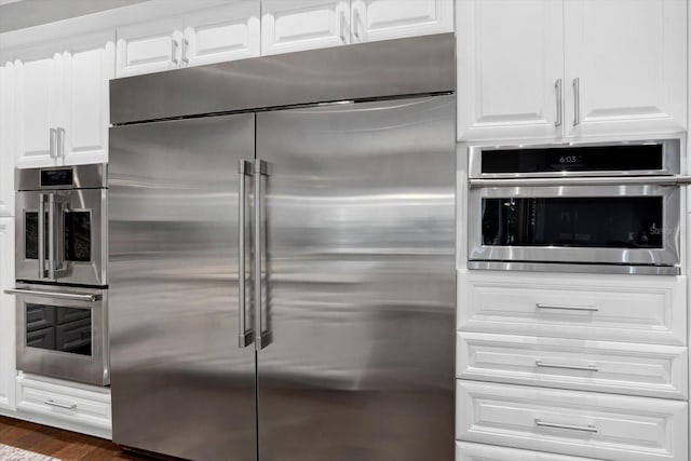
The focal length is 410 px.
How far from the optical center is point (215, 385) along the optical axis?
1.75 metres

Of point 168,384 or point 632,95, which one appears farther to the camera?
point 168,384

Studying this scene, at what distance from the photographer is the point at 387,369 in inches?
60.0

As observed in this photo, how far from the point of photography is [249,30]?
5.81 ft

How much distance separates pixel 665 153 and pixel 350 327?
119 cm

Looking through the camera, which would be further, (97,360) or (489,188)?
(97,360)

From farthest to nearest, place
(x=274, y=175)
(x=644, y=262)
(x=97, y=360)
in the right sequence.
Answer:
1. (x=97, y=360)
2. (x=274, y=175)
3. (x=644, y=262)

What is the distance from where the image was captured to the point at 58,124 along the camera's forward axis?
2135 mm

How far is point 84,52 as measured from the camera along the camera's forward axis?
2.09m

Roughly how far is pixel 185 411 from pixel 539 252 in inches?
62.8

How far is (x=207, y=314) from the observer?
175cm

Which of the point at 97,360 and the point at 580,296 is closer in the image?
the point at 580,296

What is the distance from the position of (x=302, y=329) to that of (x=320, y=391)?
25 cm

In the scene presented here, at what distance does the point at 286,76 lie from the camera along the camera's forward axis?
1.63 meters

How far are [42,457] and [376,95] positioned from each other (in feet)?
7.47

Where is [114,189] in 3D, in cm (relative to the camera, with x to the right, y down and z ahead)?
(-107, -19, 191)

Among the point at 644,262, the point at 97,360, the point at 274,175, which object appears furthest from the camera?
the point at 97,360

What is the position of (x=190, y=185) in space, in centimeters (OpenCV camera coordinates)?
(-66, -19, 175)

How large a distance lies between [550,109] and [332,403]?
1.33 m

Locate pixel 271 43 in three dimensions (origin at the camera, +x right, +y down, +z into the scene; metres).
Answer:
(-0.31, -0.79, 1.74)

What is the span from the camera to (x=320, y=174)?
1.58 metres

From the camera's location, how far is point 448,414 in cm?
147

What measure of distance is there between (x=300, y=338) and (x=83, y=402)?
132 cm
